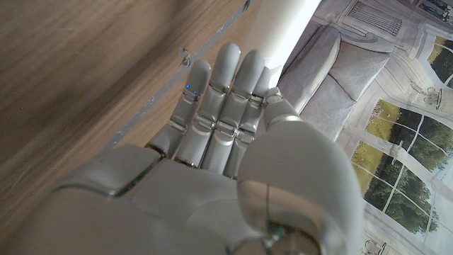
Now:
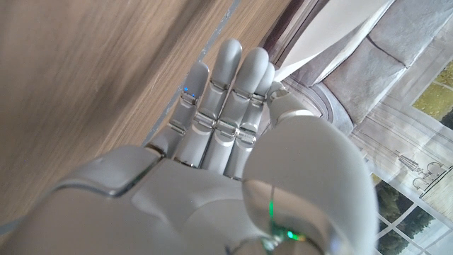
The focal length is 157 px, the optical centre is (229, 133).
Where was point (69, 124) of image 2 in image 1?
out of view
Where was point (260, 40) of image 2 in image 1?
hidden
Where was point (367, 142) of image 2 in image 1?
hidden
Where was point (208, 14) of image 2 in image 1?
[120, 101]
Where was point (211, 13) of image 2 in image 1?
[126, 101]
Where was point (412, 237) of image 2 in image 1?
out of view
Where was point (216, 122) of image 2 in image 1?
moved
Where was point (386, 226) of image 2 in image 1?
out of view
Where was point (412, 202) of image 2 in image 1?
out of view
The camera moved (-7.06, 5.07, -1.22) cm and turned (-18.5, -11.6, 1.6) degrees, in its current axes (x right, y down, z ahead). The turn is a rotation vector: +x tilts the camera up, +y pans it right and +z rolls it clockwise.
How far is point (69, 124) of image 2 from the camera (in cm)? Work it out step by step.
In image 1: out of view, so can't triangulate
Depth ≈ 15.0 cm
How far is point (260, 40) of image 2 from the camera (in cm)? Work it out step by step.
In image 1: hidden, so can't triangulate
Depth ≈ 48.2 cm
